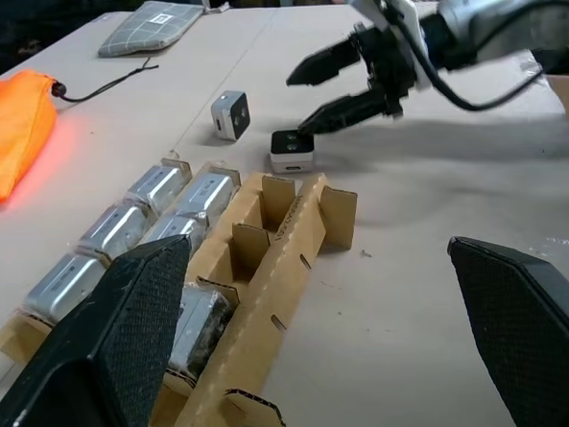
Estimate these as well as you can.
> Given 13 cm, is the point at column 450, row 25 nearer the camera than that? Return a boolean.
False
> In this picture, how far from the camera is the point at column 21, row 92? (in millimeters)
Around 406 mm
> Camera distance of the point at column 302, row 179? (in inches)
Around 13.1 in
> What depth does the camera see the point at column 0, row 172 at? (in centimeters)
Around 35.3 cm
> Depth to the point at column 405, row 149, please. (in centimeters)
Around 35.0 cm
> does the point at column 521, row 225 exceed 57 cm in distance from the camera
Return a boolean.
False
